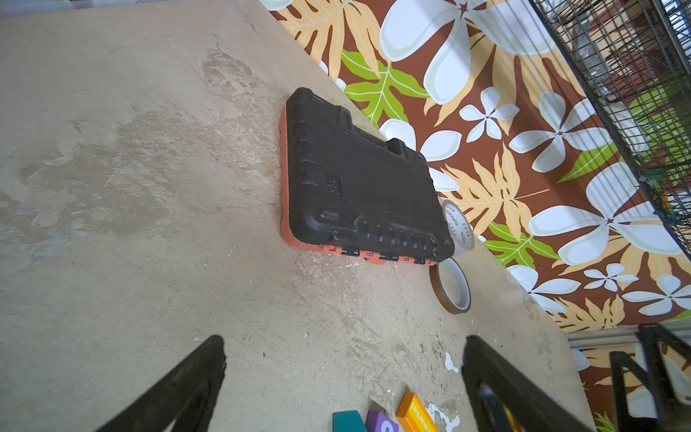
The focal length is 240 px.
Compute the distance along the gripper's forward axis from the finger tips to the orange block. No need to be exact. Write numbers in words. Seven centimetres
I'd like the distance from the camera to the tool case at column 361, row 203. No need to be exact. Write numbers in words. Twenty-seven centimetres
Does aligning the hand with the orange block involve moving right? Yes
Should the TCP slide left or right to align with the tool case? Right
